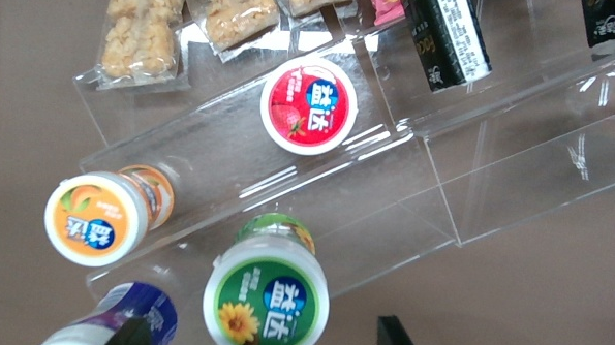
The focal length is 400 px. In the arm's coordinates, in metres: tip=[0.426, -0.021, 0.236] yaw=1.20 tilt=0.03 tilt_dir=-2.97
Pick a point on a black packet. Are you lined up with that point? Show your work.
Black packet: pixel (437, 3)
Going straight down, the gripper lands at: (270, 305)
Error right in the image ≈ 0.099 m
Error up in the image ≈ 0.153 m
Image right, in the arm's axes = (cos(yaw), sin(yaw)) = (cos(1.20), sin(1.20)) = (0.362, 0.932)
Image up, in the arm's axes = (-sin(yaw), cos(yaw)) = (-0.932, 0.362)
Move = error right × image right + error up × image up = 0.099 × (0.362, 0.932) + 0.153 × (-0.932, 0.362) = (-0.107, 0.148) m
Goal = tip + move = (0.426, -0.021) + (-0.107, 0.148) = (0.319, 0.127) m
Length of the move = √((-0.107)² + 0.148²) = 0.183 m
Lined up (within 0.02 m)? 0.183 ≥ 0.02, so no
